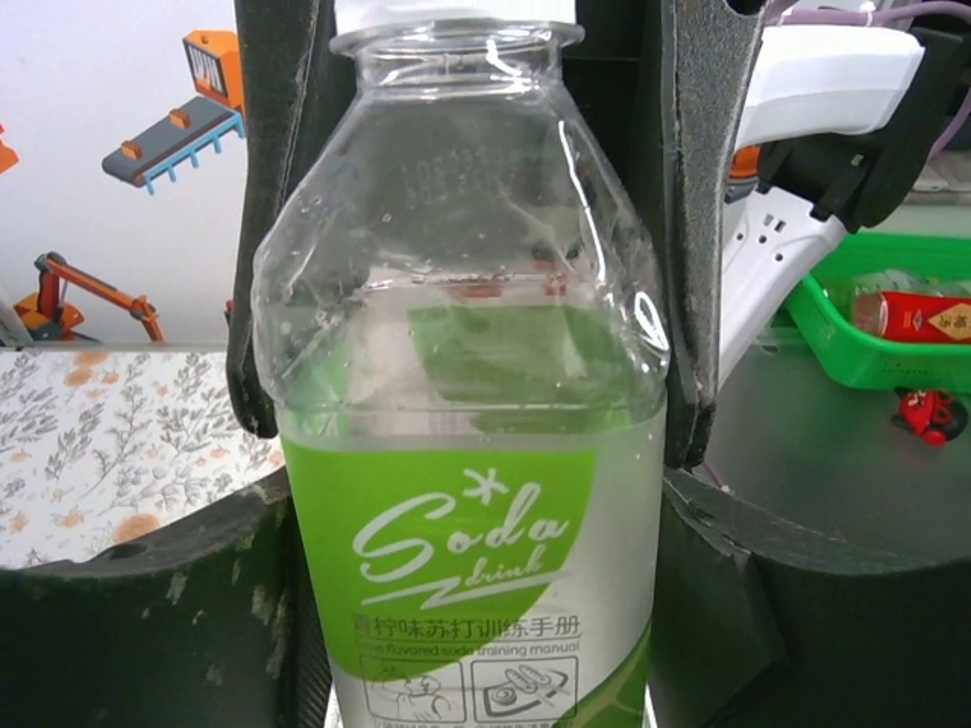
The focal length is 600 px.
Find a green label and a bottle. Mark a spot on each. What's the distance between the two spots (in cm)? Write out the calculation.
Green label: pixel (433, 546), depth ≈ 7.5 cm
Bottle: pixel (460, 342), depth ≈ 7.0 cm
Gap across the image ≈ 2.6 cm
Depth gap = 7.5 - 7.0 = 0.5 cm
Straight-line distance = sqrt(gap across the image^2 + depth gap^2) = sqrt(2.6^2 + 0.5^2) = 2.6 cm
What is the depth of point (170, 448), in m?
0.63
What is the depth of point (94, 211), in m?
0.69
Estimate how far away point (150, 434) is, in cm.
64.2
